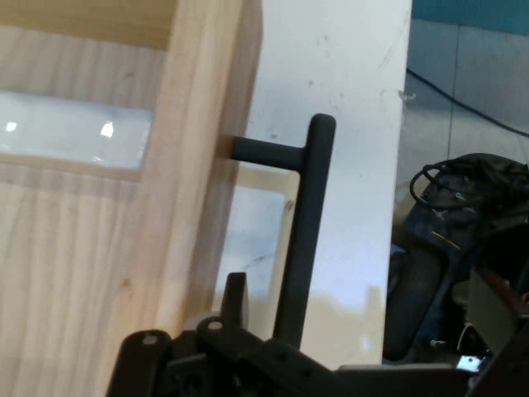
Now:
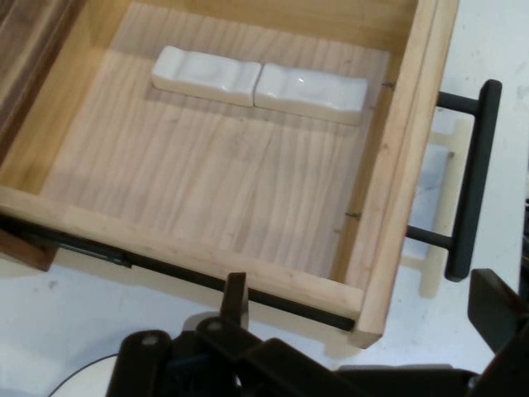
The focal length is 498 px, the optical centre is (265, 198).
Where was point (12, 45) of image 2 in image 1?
out of view
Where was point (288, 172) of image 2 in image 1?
[47, 265]
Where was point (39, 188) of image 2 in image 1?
out of view
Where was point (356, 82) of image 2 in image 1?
[134, 117]
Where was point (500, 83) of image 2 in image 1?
[332, 118]
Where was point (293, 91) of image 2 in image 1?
[37, 141]
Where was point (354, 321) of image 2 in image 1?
out of view
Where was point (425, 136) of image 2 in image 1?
[188, 262]
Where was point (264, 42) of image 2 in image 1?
[1, 53]
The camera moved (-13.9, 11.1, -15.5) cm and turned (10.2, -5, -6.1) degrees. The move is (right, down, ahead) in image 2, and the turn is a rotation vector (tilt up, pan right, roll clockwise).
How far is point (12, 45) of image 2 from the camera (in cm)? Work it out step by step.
Match in image 1: out of view, so can't triangulate
Estimated depth ≈ 41.1 cm
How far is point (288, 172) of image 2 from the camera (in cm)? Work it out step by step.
Match in image 1: (47, 265)
Lens distortion: small
Without the rotation = (47, 265) rotated by (-10.2, 5, 6.1) degrees = (80, 333)
Disparity in x = 80 − 288 = -208 px
Pixels from centre = 80 − 265 = -185 px
Depth = (focal length × move right − pixels from centre × move ahead) / disparity = (498 × (-13.9) − (-185) × (-15.5)) / (-208) = (-6922.2 − 2867.5) / (-208) = -9789.7 / (-208) = 47.1 cm
